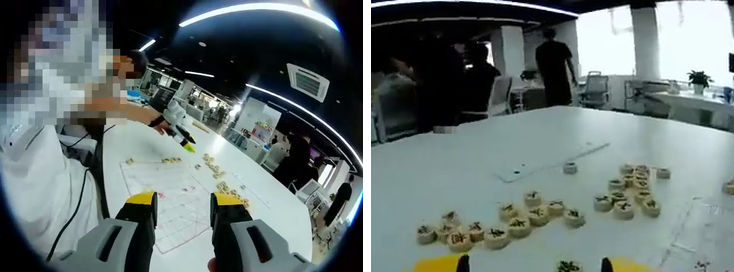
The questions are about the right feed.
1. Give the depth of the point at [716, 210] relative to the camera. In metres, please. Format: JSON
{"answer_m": 0.26}
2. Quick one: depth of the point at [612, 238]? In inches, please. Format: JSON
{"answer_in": 9}
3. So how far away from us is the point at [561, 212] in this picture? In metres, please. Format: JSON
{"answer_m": 0.28}
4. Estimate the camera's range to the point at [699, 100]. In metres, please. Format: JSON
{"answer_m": 1.90}
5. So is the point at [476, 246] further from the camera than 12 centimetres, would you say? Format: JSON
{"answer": true}
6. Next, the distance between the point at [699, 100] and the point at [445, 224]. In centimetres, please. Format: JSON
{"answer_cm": 233}
